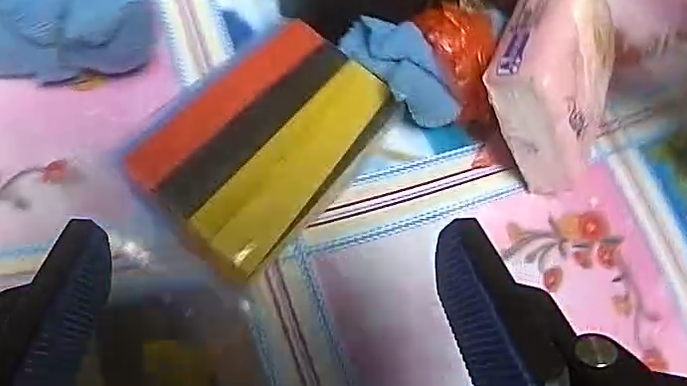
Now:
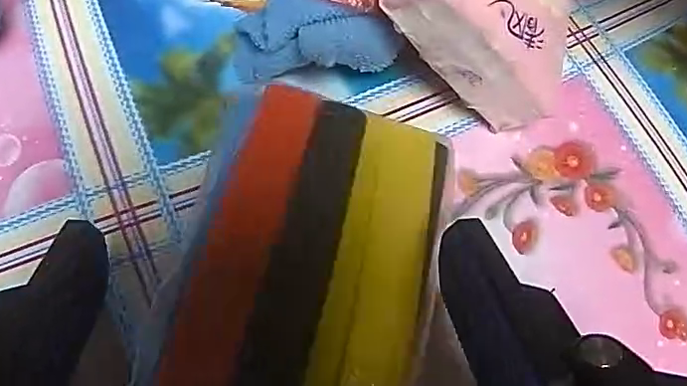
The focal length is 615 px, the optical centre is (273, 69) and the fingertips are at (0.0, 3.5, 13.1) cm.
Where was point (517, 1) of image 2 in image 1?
[578, 99]
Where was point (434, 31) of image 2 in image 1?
[518, 110]
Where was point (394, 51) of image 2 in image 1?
[456, 115]
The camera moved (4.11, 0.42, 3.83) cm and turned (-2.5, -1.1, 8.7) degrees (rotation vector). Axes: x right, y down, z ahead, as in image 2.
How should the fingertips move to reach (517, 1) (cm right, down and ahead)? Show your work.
Same point in image 1: (578, 99)
Lens distortion: too large to triangulate
Depth by eye ≈ 14.1 cm
Right of the camera ≈ 6.0 cm
Down from the camera ≈ -1.7 cm
Offset = (right, down, depth) − fingertips = (6.0, -1.7, 14.1) − (0.0, 3.5, 13.1) = (6.0, -5.2, 1.0) cm
Between the fingers? no
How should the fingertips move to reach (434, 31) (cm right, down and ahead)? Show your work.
Same point in image 1: (518, 110)
Lens distortion: too large to triangulate
Depth by eye ≈ 14.2 cm
Right of the camera = (x − centre x) × depth ÷ focal length = (434 − 273) × 14.2 ÷ 615 = 3.7 cm
Down from the camera = (y − centre y) × depth ÷ focal length = (31 − 69) × 14.2 ÷ 615 = -0.9 cm
Offset = (right, down, depth) − fingertips = (3.7, -0.9, 14.2) − (0.0, 3.5, 13.1) = (3.7, -4.4, 1.1) cm
Between the fingers? no
